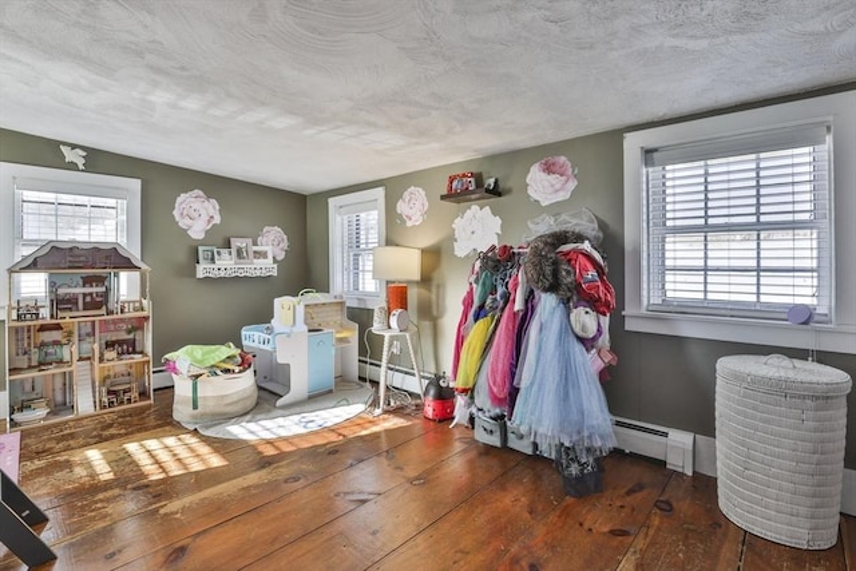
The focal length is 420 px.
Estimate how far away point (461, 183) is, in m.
3.268
